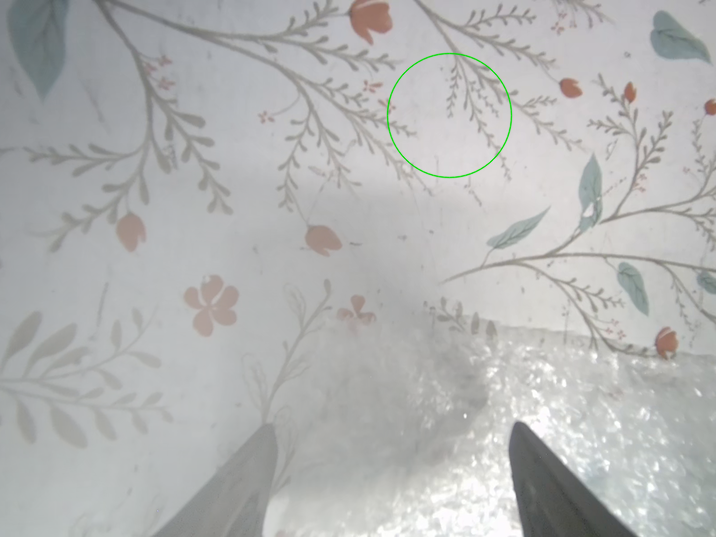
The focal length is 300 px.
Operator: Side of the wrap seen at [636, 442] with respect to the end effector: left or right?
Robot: The wrap seen at [636, 442]? right.
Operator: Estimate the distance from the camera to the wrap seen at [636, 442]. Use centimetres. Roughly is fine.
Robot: The camera is 12 centimetres from the wrap seen at [636, 442].
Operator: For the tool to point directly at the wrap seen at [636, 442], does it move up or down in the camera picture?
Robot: Down.
